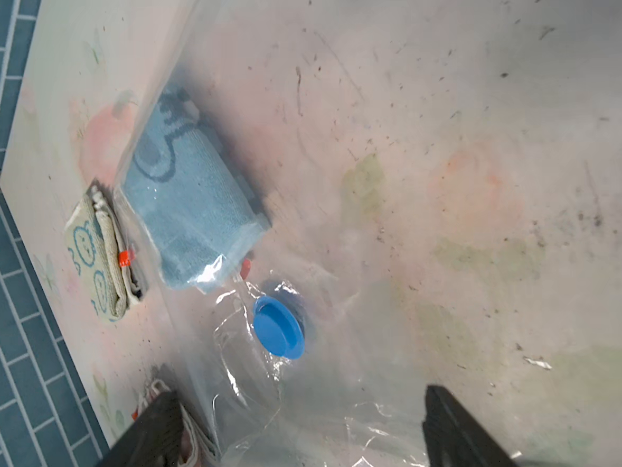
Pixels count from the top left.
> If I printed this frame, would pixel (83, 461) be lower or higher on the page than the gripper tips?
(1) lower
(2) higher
(1) lower
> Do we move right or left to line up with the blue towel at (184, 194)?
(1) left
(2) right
(1) left
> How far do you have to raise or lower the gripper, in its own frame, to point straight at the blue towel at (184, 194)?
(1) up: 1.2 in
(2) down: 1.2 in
(2) down: 1.2 in
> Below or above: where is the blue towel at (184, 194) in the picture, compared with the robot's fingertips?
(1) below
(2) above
(2) above
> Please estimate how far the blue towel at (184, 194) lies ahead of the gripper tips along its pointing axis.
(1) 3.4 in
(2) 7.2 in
(2) 7.2 in
